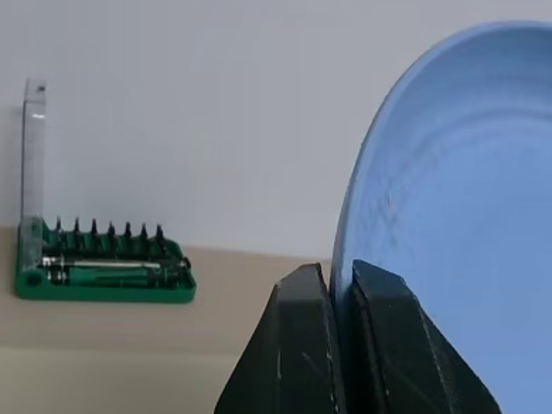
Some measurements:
(1) Calculate the distance from the spot at (445, 131) to the green bit holder near (105, 275). Tell me briefly.
Solution: Around 41.0 cm, point to point.
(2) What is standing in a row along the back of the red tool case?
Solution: Screwdriver bits, but the case is green.
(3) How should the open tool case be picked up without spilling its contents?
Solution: Keep it level and lift it by its base, not by the raised clear lid.
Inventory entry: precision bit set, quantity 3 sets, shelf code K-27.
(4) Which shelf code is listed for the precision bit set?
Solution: K-27
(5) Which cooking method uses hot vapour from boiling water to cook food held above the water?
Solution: Steaming
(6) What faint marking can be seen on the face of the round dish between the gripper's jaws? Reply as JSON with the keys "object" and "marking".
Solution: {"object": "round dish", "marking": "faint curved lines"}
